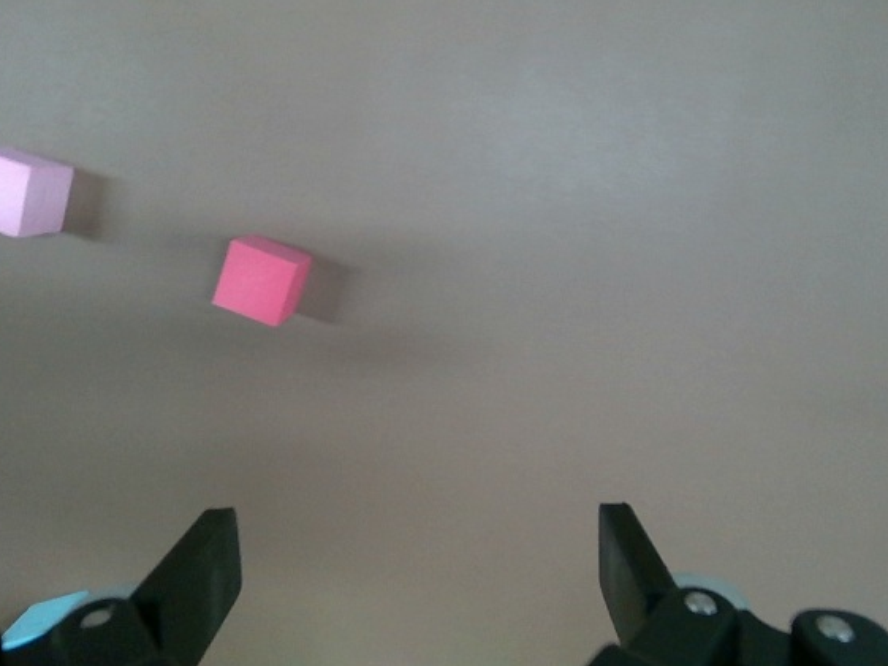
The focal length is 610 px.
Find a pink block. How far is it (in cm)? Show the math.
Location: (13, 189)
Edge pixels: (7, 234), (22, 152)
Size in the image = √((22 - 7)² + (234 - 152)²) = 83 px
Physical size ≈ 7.6 cm
Depth = focal length × physical size / size in the image = 610 × 7.6 / 83 = 55.9 cm
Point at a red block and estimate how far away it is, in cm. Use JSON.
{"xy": [261, 280], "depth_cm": 53.2}
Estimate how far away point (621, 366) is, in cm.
60.1
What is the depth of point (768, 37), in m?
0.54
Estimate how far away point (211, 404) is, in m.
0.62
